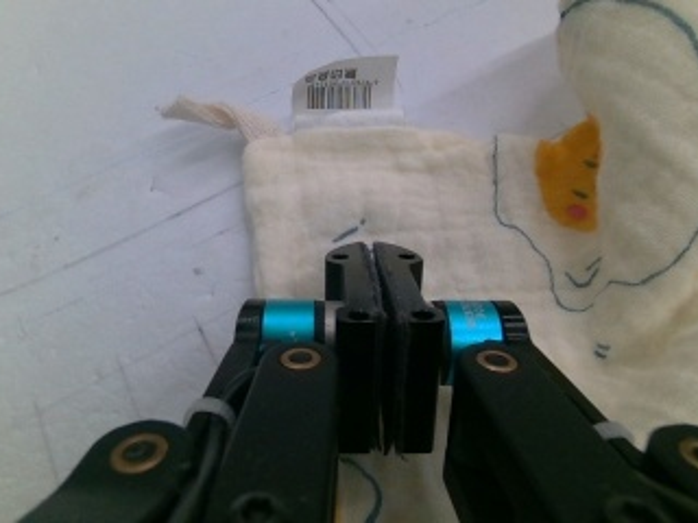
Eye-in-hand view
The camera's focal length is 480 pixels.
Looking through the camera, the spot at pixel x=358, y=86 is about 0.14 m away.
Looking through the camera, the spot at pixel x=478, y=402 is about 0.07 m away.
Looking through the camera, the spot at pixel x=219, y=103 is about 0.14 m away.
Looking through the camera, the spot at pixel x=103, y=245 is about 0.12 m away.
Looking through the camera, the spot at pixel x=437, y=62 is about 0.15 m away.
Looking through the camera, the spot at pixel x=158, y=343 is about 0.11 m away.
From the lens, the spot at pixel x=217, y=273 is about 0.12 m away.
